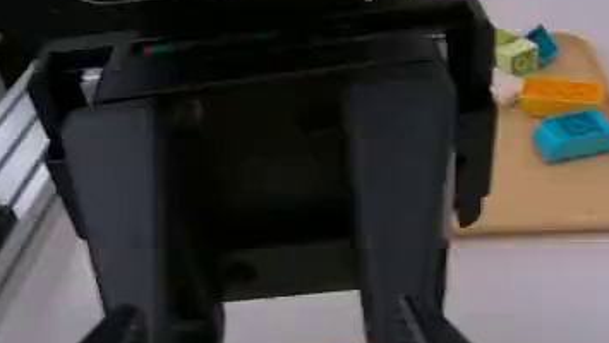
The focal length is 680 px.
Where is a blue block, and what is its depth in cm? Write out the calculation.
Pixel: (582, 134)
Edge pixels: (574, 113), (583, 157)
Size in pixels = √((583 - 574)² + (157 - 113)²) = 45 px
True size ≈ 3.6 cm
Depth = focal length × true size / size in pixels = 680 × 3.6 / 45 = 54.4 cm
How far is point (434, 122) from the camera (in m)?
0.122
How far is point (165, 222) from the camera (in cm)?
11.9
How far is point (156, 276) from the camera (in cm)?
11.1
